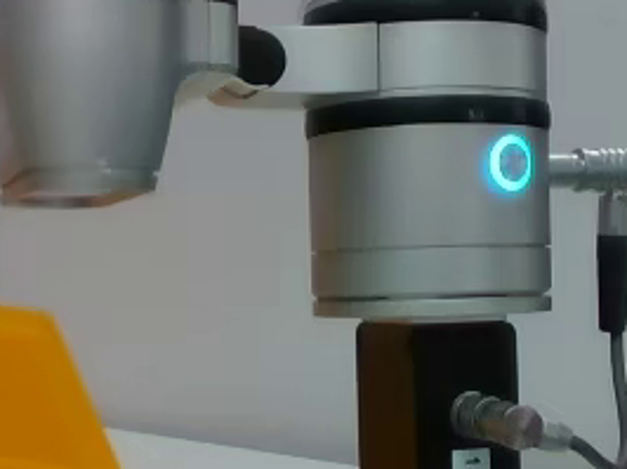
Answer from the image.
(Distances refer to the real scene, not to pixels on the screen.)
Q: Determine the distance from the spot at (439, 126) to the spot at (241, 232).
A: 55.9 cm
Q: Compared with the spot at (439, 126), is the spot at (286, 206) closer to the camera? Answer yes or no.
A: No
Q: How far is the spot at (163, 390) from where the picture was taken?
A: 88.1 cm
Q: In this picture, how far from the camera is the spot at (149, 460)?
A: 80.5 cm
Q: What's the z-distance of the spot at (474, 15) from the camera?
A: 31.2 cm
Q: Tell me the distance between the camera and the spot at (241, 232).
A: 86.4 cm
